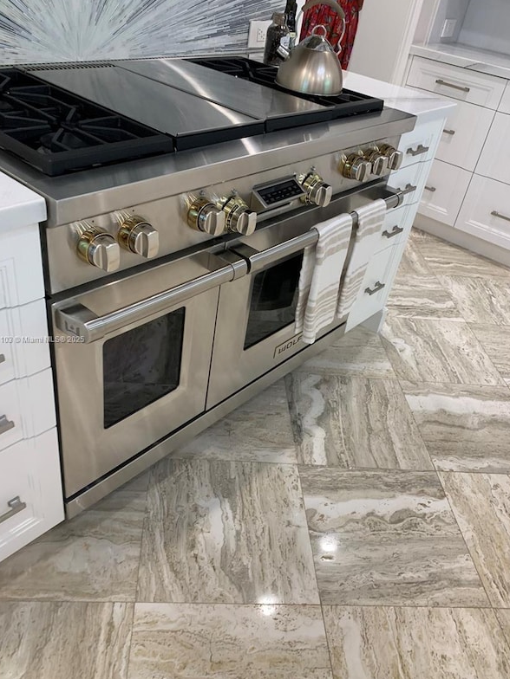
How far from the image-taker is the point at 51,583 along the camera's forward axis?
131 centimetres

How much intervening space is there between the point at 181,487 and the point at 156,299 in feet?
2.22

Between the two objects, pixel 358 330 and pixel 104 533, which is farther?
pixel 358 330

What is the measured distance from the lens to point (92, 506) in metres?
1.49

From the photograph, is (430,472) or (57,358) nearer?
(57,358)

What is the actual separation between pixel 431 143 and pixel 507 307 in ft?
3.74

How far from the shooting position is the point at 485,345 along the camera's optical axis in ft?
7.95

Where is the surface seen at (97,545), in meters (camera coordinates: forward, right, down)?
(1.40, -0.38, 0.50)

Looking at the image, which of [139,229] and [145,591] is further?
[145,591]

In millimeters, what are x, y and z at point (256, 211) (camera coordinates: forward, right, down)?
(1275, 3, -284)

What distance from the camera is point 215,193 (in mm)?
1163

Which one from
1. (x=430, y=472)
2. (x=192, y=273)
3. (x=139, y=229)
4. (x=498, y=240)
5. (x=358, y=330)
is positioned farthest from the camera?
(x=498, y=240)

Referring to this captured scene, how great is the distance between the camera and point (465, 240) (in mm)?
3151

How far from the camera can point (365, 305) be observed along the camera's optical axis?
82.1 inches

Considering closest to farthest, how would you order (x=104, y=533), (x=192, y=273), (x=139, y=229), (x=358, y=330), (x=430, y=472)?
(x=139, y=229), (x=192, y=273), (x=104, y=533), (x=430, y=472), (x=358, y=330)

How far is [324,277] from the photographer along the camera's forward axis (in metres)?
1.55

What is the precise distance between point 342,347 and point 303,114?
108cm

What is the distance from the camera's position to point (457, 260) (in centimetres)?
305

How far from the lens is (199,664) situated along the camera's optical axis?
121 cm

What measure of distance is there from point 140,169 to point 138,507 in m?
0.89

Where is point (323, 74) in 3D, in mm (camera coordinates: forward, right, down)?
(1541, 182, -710)

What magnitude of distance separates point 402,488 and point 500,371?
85cm

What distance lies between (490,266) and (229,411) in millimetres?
1990
